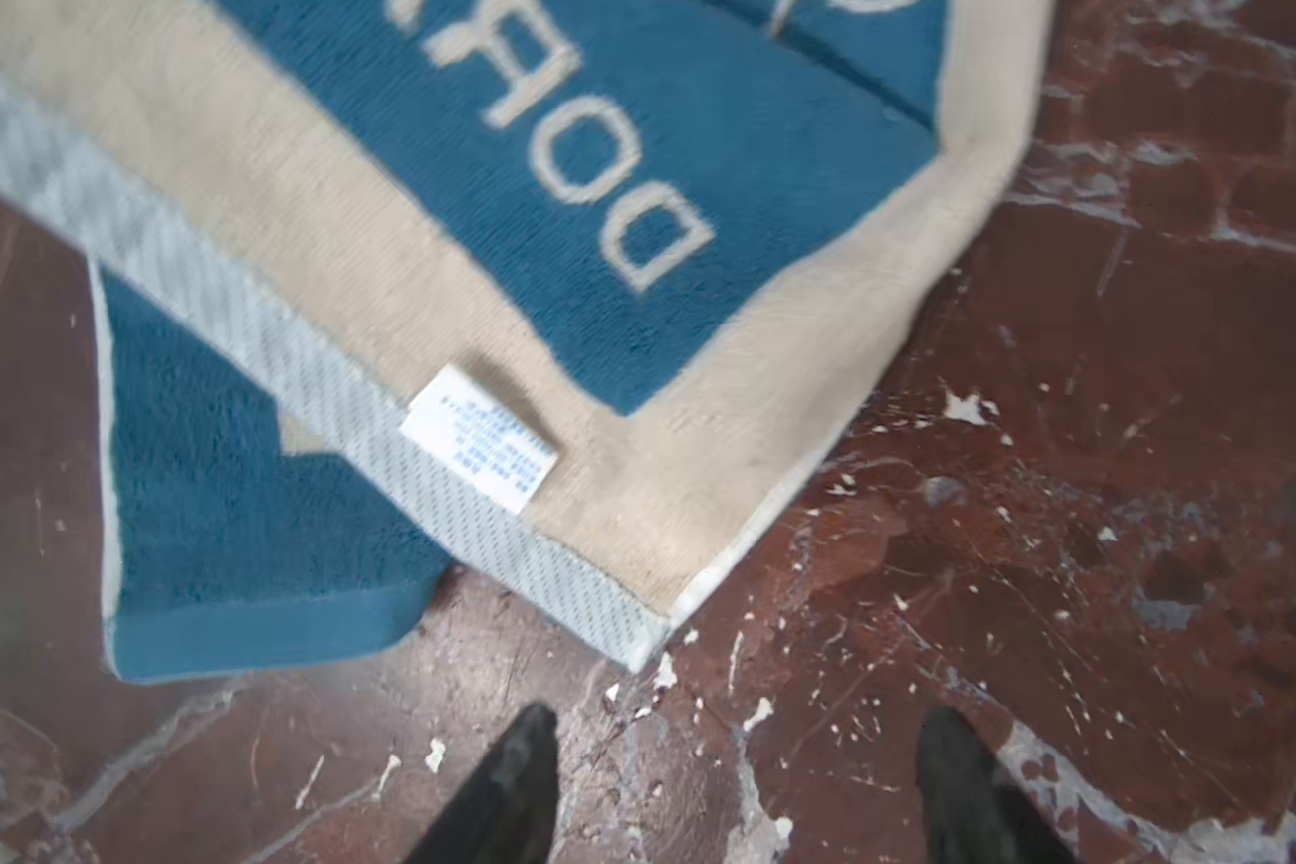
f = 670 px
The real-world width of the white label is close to 2 cm.
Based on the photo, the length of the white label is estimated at 3 cm.
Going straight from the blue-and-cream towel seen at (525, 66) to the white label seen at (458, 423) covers 8 cm.
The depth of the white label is 16 cm.
